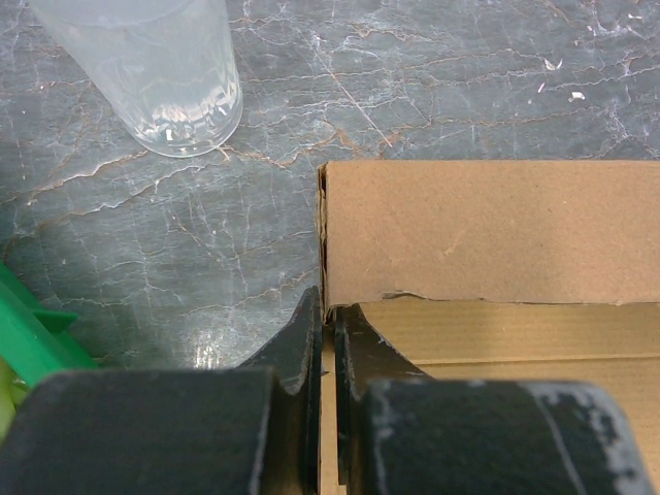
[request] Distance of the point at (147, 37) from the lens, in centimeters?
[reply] It's 13.5 cm away.
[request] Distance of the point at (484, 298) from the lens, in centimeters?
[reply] It's 10.4 cm away.
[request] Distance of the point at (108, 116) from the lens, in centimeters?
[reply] It's 21.8 cm away.
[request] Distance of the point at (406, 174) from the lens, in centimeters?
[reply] It's 12.1 cm away.
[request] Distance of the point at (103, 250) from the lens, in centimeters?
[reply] It's 20.1 cm away.
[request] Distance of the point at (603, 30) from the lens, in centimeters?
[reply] It's 25.6 cm away.
